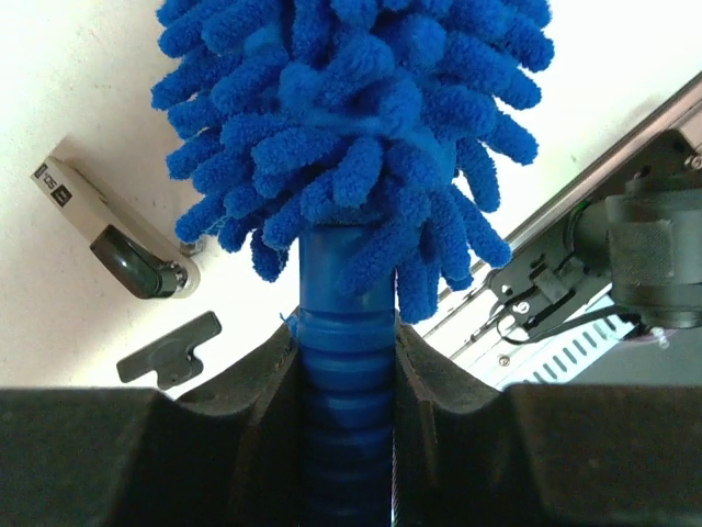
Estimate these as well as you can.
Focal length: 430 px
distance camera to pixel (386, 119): 9.0 cm.
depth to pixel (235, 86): 9.3 cm.
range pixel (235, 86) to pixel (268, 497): 8.1 cm.
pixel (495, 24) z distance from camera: 8.9 cm.
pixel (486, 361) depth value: 37.8 cm.
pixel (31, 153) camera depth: 36.6 cm.
